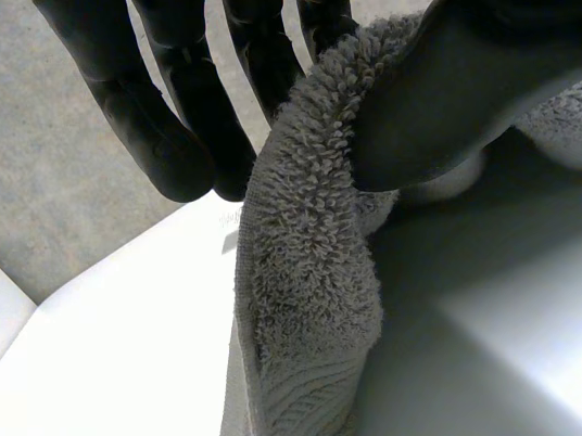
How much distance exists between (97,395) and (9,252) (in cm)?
48.8

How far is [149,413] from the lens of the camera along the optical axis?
0.28 m

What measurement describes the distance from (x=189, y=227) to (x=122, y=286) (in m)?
0.12

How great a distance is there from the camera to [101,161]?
0.70 m

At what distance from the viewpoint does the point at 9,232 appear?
0.69 m

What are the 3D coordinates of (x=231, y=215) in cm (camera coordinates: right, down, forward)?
(-7.1, -0.4, 52.2)

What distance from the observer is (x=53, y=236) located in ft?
2.33

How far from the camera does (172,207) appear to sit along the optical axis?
29.08 inches

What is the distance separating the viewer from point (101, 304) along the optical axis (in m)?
0.51

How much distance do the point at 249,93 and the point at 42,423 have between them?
54.7 cm

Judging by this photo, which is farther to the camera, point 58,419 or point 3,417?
point 3,417

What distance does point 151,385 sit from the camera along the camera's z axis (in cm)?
30.2

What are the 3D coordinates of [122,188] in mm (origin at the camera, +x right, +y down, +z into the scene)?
(-280, -50, 715)

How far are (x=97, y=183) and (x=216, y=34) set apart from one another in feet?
1.03

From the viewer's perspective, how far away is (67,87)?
65.7 centimetres

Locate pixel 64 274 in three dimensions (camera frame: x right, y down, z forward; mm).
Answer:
(-380, 95, 729)

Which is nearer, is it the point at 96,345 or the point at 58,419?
the point at 58,419

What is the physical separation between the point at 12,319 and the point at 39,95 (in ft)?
1.10

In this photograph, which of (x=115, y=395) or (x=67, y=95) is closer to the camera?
(x=115, y=395)

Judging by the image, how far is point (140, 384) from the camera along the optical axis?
1.010 feet

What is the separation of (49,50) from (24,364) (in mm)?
447

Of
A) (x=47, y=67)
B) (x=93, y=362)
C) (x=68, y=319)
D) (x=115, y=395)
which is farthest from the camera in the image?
(x=47, y=67)

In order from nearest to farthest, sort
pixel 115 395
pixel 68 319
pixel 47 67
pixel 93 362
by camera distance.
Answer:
pixel 115 395
pixel 93 362
pixel 68 319
pixel 47 67
